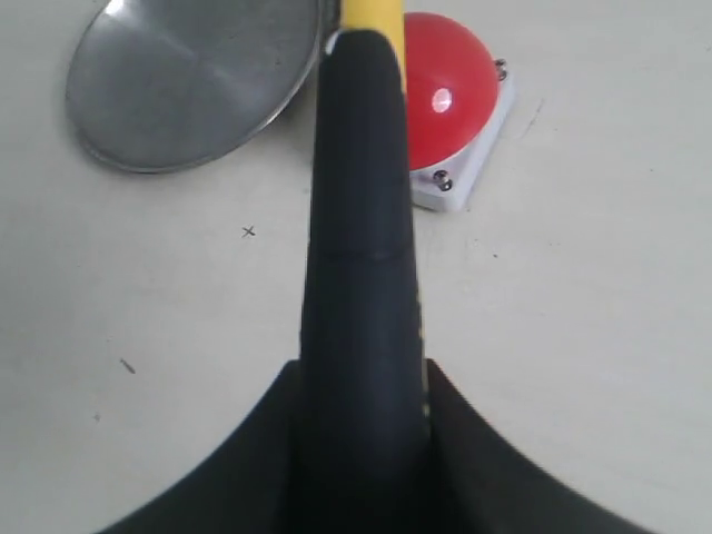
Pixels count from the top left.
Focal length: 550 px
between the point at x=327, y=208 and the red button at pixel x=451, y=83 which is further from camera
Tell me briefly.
The red button at pixel x=451, y=83 is more distant.
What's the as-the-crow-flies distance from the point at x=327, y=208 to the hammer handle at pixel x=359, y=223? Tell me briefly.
Somewhere around 0.6 centimetres.
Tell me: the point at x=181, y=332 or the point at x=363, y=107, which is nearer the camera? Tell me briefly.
The point at x=363, y=107 is nearer.
